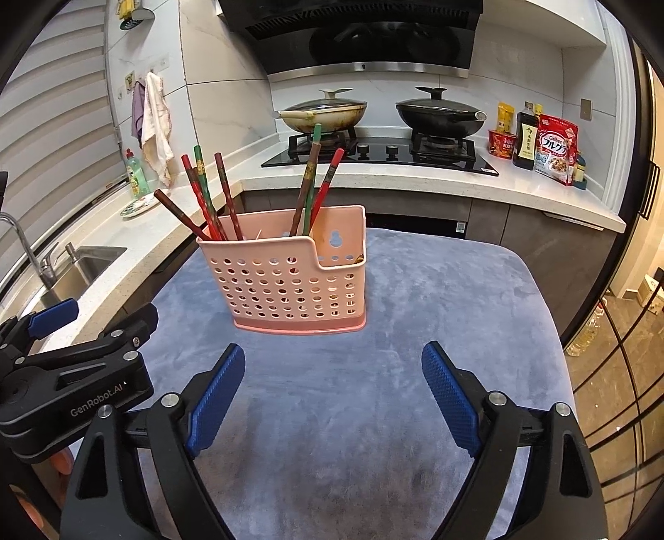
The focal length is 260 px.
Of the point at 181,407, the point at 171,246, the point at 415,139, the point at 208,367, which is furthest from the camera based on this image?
the point at 415,139

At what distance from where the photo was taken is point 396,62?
75.8 centimetres

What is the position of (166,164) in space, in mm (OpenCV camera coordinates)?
(-566, -386, 670)

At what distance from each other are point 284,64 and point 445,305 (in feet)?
3.819

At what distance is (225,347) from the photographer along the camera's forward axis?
0.321 metres

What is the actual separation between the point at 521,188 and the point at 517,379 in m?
0.567

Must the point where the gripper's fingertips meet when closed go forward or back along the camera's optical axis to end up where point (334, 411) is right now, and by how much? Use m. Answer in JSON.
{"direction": "forward", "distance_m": 0.122}

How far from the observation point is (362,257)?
0.281 meters

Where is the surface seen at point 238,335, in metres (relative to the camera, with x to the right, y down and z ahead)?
(-0.133, 0.078, 0.338)

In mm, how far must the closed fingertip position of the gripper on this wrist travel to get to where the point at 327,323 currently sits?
198

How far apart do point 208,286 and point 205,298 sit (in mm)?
31

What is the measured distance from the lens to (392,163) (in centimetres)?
69.1

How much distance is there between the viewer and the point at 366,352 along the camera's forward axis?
0.306 meters

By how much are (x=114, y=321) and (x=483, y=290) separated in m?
0.670

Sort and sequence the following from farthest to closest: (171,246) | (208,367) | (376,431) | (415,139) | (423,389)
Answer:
(415,139) → (171,246) → (208,367) → (423,389) → (376,431)

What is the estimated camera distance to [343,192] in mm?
685

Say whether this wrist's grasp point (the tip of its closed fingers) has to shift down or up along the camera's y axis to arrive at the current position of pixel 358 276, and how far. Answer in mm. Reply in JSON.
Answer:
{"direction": "up", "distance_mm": 39}

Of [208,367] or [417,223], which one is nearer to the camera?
[208,367]

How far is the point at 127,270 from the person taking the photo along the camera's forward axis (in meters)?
0.391

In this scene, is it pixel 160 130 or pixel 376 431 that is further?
pixel 160 130

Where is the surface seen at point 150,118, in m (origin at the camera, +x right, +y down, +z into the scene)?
(-0.621, -0.542, 0.571)

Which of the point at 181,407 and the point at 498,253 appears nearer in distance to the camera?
the point at 181,407

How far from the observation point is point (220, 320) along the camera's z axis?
0.359 meters

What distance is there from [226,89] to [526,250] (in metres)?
1.184

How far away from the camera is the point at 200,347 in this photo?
1.057ft

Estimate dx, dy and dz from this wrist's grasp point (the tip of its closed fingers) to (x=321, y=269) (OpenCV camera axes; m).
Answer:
(-0.014, -0.046, 0.137)

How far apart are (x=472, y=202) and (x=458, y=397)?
2.226ft
